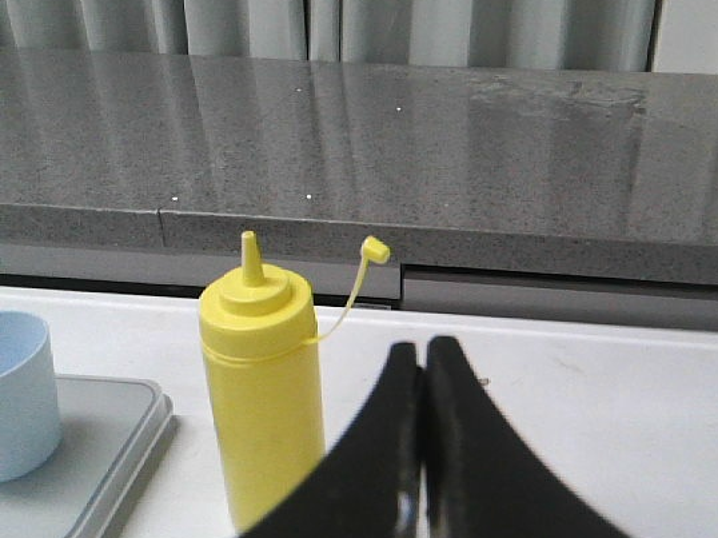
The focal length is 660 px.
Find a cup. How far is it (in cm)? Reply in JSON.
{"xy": [31, 431], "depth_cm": 39.4}
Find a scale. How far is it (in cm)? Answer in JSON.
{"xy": [75, 499], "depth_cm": 39.1}
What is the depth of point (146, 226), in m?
0.610
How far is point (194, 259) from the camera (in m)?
0.644
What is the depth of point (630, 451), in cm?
47.4
